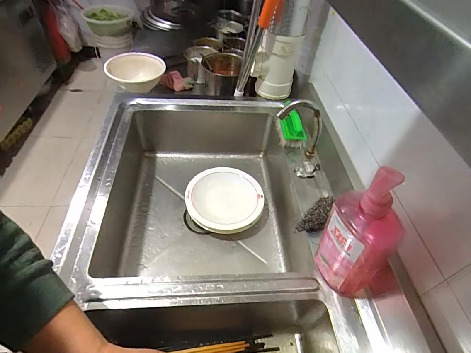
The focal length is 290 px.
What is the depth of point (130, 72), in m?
0.974
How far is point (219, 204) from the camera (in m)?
0.771
